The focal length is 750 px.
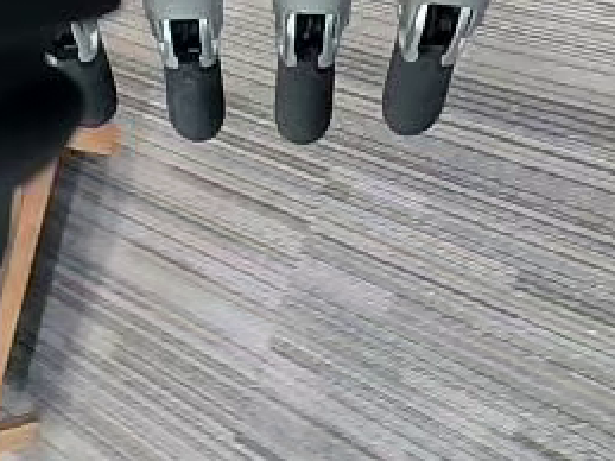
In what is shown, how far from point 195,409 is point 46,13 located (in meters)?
0.748

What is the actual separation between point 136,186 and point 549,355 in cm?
45.8

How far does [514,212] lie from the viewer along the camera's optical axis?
0.641 m

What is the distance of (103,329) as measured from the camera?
838mm

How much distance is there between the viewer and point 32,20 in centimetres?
6.1

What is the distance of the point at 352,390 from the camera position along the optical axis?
2.276 ft

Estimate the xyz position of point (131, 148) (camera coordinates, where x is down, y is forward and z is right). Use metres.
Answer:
(-0.090, 0.823, -0.193)

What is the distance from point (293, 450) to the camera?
71.9 centimetres

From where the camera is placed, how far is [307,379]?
714mm

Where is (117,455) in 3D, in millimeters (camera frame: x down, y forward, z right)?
(256, 824, -216)

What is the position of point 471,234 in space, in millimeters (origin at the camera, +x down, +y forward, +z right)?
(4, 654, 140)

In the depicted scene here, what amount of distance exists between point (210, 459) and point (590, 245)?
1.390ft

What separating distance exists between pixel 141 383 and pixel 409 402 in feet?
1.022

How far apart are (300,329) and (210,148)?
0.687ft

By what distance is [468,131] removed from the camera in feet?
2.161

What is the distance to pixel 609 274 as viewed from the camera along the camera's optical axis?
0.608m

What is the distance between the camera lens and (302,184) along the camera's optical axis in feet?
2.379
